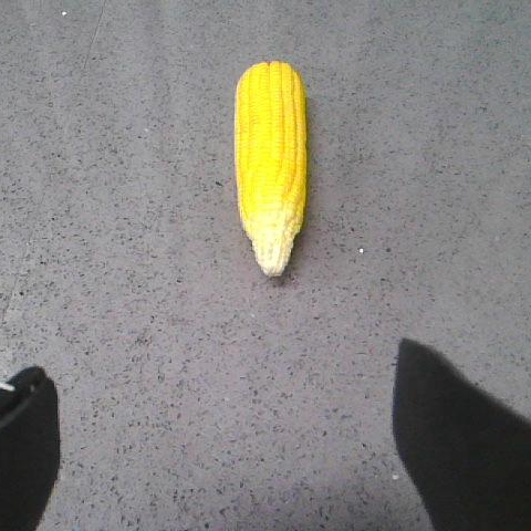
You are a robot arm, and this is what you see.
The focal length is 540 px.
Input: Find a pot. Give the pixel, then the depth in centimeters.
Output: I can't answer that: there isn't a pot in the photo.
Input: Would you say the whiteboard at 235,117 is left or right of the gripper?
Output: I can't see the whiteboard here.
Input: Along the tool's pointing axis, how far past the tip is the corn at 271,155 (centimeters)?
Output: 24.7 centimeters forward.
